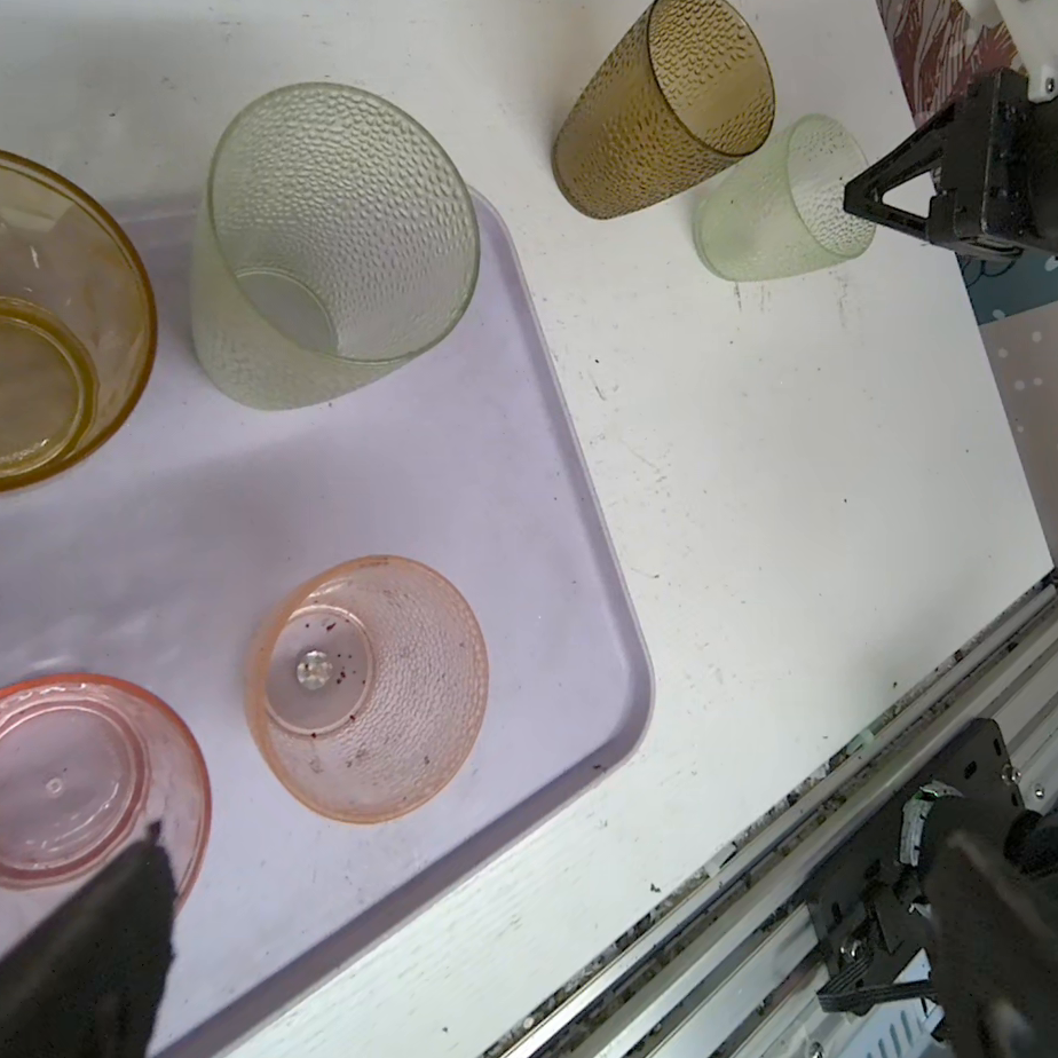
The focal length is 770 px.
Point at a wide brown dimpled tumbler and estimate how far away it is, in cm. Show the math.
Location: (671, 116)
Edge pixels: (603, 63), (725, 167)
Span in the image = √((725 - 603)² + (167 - 63)²) = 160 px
True span ≈ 7.0 cm
Distance from the camera = focal length × true span / span in the image = 770 × 7.0 / 160 = 33.7 cm
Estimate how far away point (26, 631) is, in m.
0.258
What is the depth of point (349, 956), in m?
0.284
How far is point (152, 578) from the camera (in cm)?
28.0
